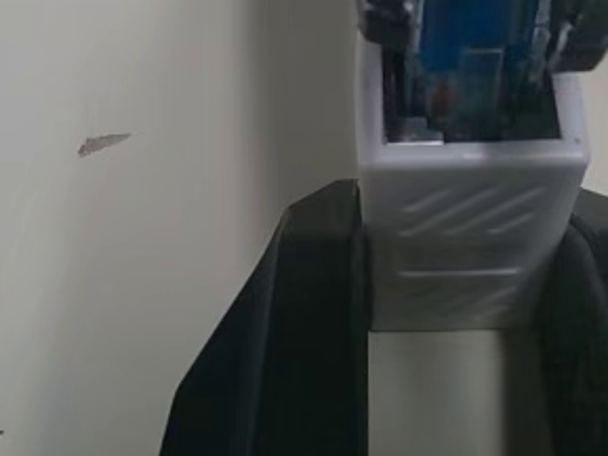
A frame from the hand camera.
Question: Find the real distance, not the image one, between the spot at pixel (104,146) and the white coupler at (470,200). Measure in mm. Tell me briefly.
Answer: Looks like 57 millimeters.

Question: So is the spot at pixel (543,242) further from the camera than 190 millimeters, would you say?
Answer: no

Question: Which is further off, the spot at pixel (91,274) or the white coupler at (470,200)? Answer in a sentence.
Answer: I think the spot at pixel (91,274).

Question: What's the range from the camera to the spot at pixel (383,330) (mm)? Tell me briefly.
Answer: About 96 millimeters.

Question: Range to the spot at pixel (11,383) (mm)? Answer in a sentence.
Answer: The depth is 97 millimeters.

